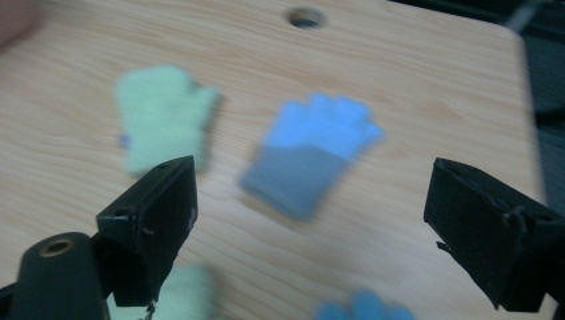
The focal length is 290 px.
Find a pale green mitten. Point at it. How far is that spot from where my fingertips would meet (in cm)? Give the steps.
Where the fingertips would meet: pixel (304, 176), depth ~ 11.2 cm
Pale green mitten: pixel (163, 114), depth ~ 23.8 cm
Forward = object depth - fingertip depth = 23.8 - 11.2 = 12.6 cm
Right of the fingertips ~ -10.7 cm
Down from the fingertips ~ -4.4 cm
Straight-line distance = sqrt(forward**2 + right**2 + down**2) = sqrt(12.6**2 + (-10.7)**2 + (-4.4)**2) = 17.1 cm
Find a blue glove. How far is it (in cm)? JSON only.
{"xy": [308, 155], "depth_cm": 22.3}
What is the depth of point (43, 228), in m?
0.20
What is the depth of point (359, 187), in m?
0.23
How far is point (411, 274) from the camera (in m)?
0.19
